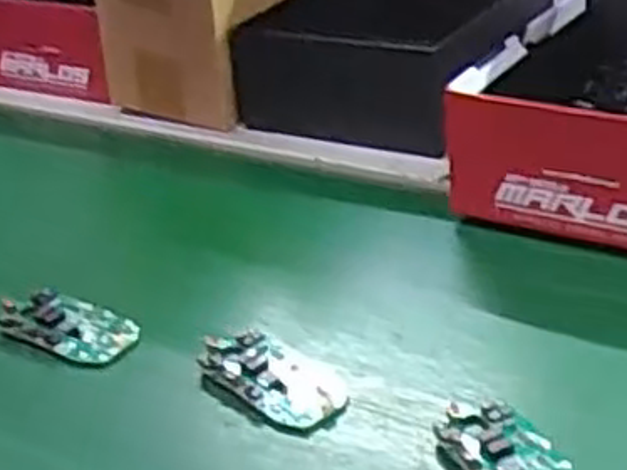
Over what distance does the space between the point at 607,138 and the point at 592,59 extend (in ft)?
0.688

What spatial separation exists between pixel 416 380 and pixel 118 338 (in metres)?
0.179

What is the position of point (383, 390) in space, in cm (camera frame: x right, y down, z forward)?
(3.7, 8.3, 59.0)

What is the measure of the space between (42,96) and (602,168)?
0.577m

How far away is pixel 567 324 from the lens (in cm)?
64.1

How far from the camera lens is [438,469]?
1.746ft

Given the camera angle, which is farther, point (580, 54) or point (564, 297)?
point (580, 54)

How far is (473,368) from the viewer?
23.69 inches

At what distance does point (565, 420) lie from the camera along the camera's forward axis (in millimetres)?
547

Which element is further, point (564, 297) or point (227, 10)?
point (227, 10)

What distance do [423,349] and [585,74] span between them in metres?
0.322

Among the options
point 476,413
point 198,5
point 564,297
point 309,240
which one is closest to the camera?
point 476,413

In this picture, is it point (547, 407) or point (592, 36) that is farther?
point (592, 36)

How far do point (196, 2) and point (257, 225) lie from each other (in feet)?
0.758

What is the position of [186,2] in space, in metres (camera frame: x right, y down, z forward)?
(-0.095, -0.175, 0.831)

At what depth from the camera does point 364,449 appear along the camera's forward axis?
0.551m

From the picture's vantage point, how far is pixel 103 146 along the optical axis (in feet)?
3.364

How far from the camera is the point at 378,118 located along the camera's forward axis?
98.7cm

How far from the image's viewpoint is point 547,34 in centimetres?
79.6

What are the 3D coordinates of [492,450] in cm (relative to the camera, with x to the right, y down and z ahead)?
(8.5, 10.3, 52.6)

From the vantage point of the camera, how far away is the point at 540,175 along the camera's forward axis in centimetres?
67.4

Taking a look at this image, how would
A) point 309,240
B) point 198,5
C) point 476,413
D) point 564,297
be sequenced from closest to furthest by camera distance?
point 476,413 < point 564,297 < point 198,5 < point 309,240

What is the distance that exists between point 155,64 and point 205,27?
0.214ft
